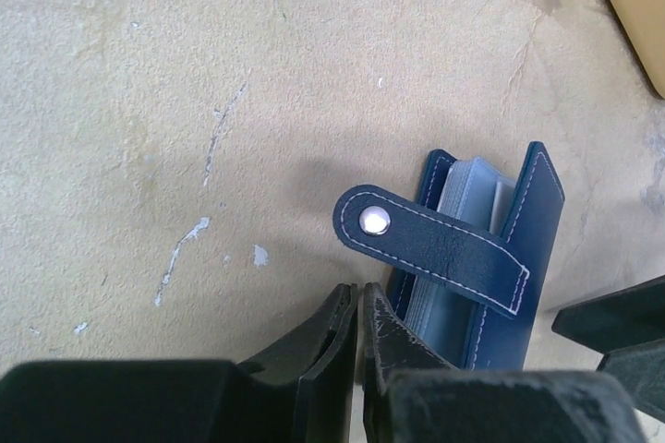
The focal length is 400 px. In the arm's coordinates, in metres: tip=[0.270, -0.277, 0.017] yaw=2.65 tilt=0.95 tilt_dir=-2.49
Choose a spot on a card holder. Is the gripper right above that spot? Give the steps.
Card holder: pixel (487, 267)
Spot straight below the gripper: (350, 289)
Gap right in the image ≈ 0.026 m
Gap up in the image ≈ 0.011 m
Image right, in the arm's axes = (cos(yaw), sin(yaw)) = (cos(2.65), sin(2.65)) = (-0.882, 0.472)
Image up, in the arm's axes = (-sin(yaw), cos(yaw)) = (-0.472, -0.882)
Move = gap right × image right + gap up × image up = 0.026 × (-0.882, 0.472) + 0.011 × (-0.472, -0.882) = (-0.028, 0.003) m
Target = tip + move = (0.270, -0.277) + (-0.028, 0.003) = (0.242, -0.274) m
Length of the move = √((-0.028)² + 0.003²) = 0.028 m
Lined up (within 0.02 m)? 0.028 ≥ 0.02, so no
